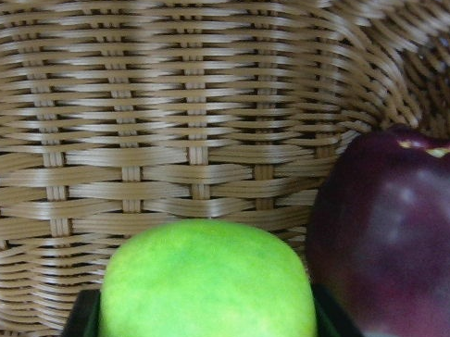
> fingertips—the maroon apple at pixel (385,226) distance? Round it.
Close to 7cm.
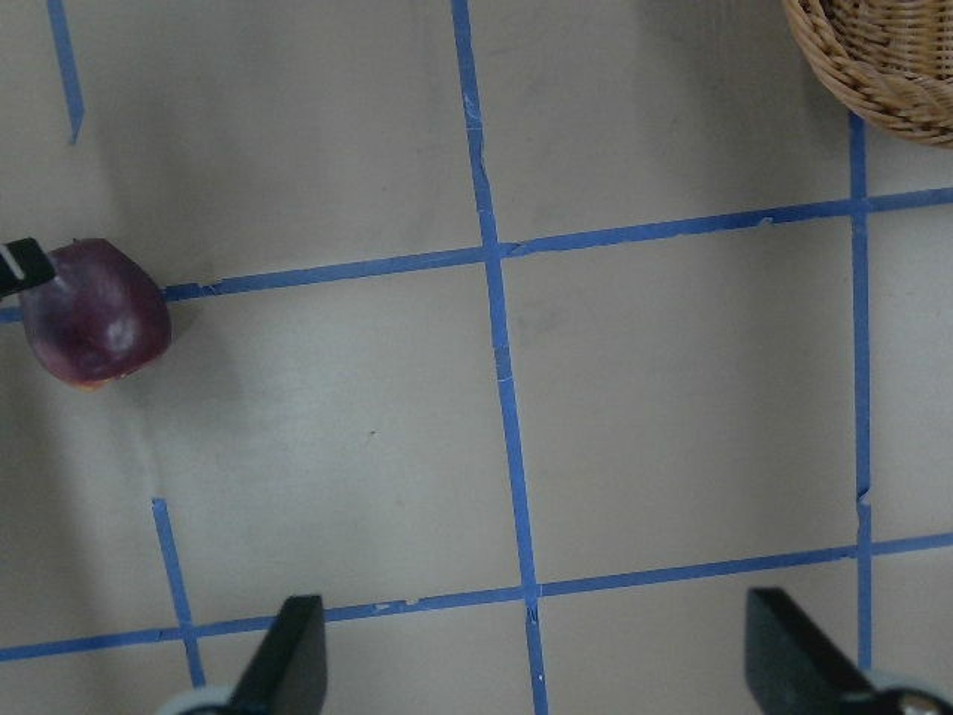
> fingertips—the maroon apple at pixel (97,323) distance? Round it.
Close to 33cm.
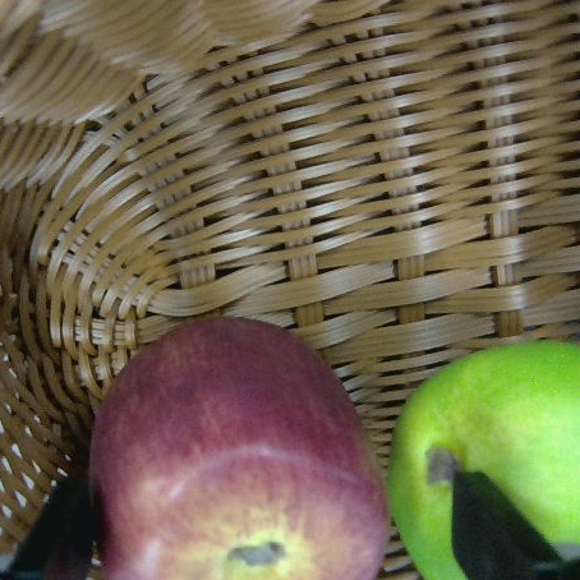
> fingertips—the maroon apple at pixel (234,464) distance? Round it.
Close to 4cm.
